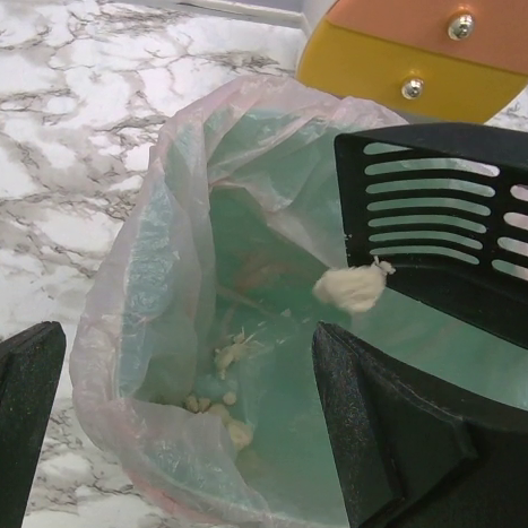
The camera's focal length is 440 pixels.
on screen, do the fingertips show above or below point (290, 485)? Above.
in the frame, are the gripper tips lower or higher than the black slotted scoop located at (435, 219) Lower.
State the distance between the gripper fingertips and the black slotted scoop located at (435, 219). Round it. 14 centimeters.
